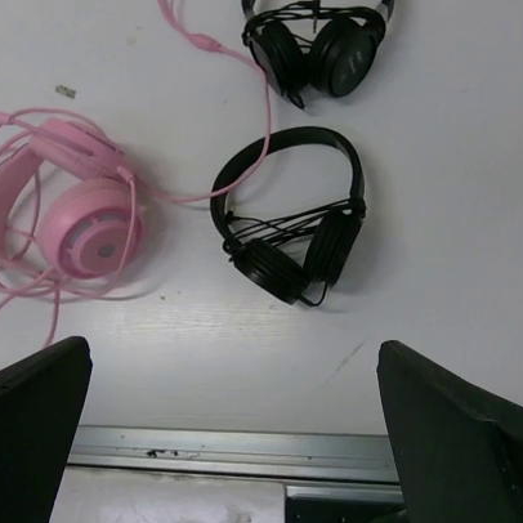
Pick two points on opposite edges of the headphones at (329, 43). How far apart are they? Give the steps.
Real size ~ 12.8 cm
Opposite edges: (245, 43), (379, 43)
Size in the image = 379 - 245 = 134 px
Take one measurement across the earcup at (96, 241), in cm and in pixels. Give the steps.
Real size ~ 9.3 cm
Opposite edges: (69, 188), (112, 272)
Size in the image = sqrt((112 - 69)**2 + (272 - 188)**2) = 94 px
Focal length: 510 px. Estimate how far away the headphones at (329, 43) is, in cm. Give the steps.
Depth = focal length * real size / size in the image = 510 * 12.8 / 134 = 48.7 cm
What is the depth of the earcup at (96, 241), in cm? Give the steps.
Depth = focal length * real size / size in the image = 510 * 9.3 / 94 = 50.5 cm
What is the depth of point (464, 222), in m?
0.459
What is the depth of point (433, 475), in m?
0.103
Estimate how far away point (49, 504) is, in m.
0.122
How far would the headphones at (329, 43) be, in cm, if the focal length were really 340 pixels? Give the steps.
Depth = focal length * real size / size in the image = 340 * 12.8 / 134 = 32.5 cm
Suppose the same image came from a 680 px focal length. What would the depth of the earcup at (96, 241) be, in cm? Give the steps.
Depth = focal length * real size / size in the image = 680 * 9.3 / 94 = 67.3 cm
